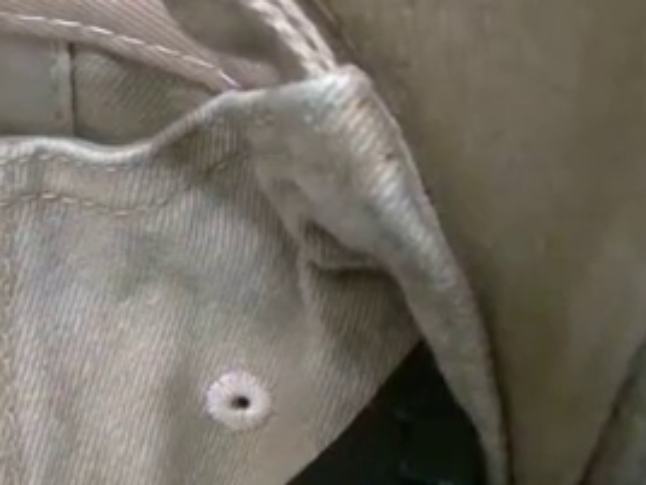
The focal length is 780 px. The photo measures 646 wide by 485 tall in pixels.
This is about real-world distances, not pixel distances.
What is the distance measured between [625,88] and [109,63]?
0.06m

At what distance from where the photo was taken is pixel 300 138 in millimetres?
89

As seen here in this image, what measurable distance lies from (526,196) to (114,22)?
0.172 feet

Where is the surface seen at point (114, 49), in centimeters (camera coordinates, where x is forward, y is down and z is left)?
(9.6, -2.3, 2.4)

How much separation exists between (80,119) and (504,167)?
0.05 meters

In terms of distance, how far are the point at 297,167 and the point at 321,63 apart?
0.01m

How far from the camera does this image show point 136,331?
0.11 m

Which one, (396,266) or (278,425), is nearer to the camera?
(396,266)

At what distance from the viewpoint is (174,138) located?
0.10 m

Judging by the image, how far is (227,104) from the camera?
0.310 feet

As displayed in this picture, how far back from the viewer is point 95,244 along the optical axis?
0.343ft

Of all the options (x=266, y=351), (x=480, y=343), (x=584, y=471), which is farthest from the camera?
(x=266, y=351)

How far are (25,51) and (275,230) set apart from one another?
0.04 metres

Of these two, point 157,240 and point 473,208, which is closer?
point 473,208

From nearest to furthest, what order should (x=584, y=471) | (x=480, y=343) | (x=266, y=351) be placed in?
(x=584, y=471), (x=480, y=343), (x=266, y=351)

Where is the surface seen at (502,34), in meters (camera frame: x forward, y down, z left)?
(0.075, -0.021, -0.018)

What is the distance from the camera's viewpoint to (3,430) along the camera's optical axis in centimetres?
11.1

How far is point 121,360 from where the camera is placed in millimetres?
109

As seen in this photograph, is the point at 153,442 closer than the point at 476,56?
No

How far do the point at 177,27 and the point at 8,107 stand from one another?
0.080 ft

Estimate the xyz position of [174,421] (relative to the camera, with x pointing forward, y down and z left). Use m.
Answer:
(0.112, 0.024, 0.020)

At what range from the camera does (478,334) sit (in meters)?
0.09

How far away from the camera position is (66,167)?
0.328 ft
